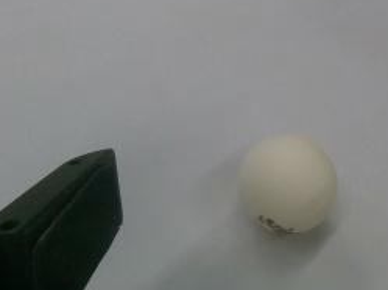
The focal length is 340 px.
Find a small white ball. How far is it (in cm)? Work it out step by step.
Location: (287, 183)
Opposite edges: (239, 183), (335, 183)
Span in pixels = 335 - 239 = 96 px
Real span ≈ 3.7 cm
Distance from the camera = focal length × real span / span in pixels = 340 × 3.7 / 96 = 13.1 cm
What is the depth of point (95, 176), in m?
0.075
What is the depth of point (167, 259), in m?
0.134
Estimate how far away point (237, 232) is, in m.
0.146
